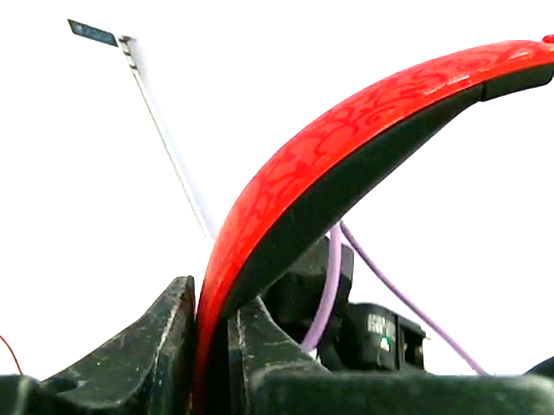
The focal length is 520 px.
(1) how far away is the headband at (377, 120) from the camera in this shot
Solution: From where the picture was taken, the headband at (377, 120) is about 4.1 in away.
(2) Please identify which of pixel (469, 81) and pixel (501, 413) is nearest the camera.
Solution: From the camera's viewpoint, the closer of pixel (469, 81) and pixel (501, 413) is pixel (501, 413).
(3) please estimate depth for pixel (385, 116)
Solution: From the viewpoint of this photo, pixel (385, 116) is 4.1 in away.
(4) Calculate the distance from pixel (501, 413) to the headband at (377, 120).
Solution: From pixel (501, 413) to the headband at (377, 120) it is 2.9 in.
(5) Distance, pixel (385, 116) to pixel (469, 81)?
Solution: The distance of pixel (385, 116) from pixel (469, 81) is about 0.7 in.
